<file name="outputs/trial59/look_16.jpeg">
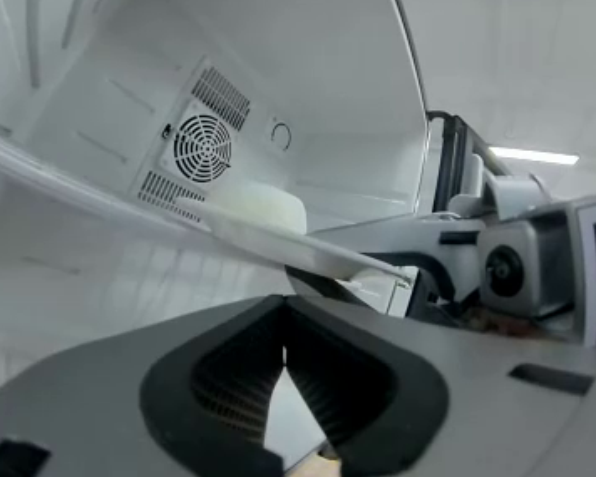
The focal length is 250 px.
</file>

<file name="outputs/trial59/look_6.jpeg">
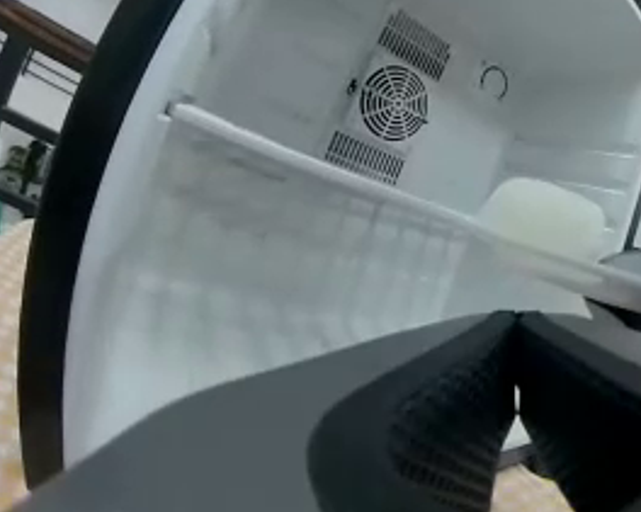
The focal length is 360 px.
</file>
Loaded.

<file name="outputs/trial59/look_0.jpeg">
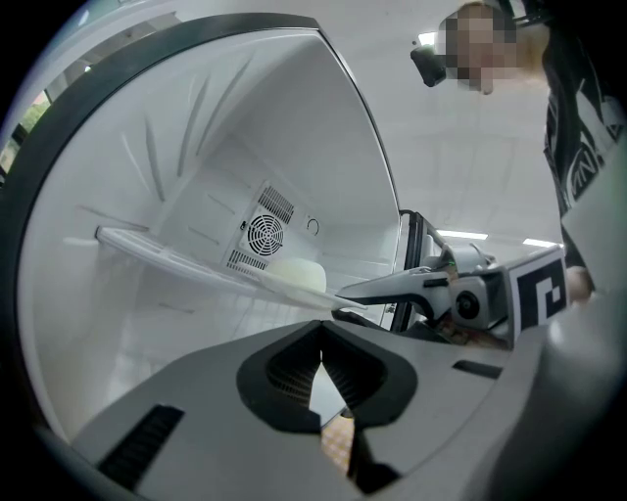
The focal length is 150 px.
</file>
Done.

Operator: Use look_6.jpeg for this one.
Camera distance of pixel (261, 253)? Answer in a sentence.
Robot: By my estimate, pixel (261, 253) is 39.6 cm from the camera.
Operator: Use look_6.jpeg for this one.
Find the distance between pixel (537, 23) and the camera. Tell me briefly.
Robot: Pixel (537, 23) has a depth from the camera of 27.6 cm.
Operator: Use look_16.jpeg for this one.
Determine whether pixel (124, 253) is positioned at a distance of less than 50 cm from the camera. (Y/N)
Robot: Y
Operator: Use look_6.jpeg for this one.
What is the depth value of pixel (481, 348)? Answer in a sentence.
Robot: From where the picture was taken, pixel (481, 348) is about 9.1 cm away.
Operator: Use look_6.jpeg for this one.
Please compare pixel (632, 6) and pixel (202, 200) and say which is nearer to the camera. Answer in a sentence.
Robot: In the depth comparison of pixel (632, 6) and pixel (202, 200), the closer one is pixel (632, 6).
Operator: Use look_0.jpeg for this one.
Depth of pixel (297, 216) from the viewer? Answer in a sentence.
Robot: Relative to the camera, pixel (297, 216) sits at a depth of 35.2 cm.
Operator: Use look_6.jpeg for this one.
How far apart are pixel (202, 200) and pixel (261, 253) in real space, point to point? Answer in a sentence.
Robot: In the real scene, pixel (202, 200) and pixel (261, 253) are separated by 7.5 cm, point to point.
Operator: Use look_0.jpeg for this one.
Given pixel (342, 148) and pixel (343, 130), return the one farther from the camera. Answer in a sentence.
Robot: Between pixel (343, 130) and pixel (342, 148), the one that lies farther from the camera is pixel (342, 148).
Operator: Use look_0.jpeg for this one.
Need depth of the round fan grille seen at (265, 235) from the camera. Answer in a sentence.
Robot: The estimated depth of the round fan grille seen at (265, 235) from the camera is 28.5 cm.
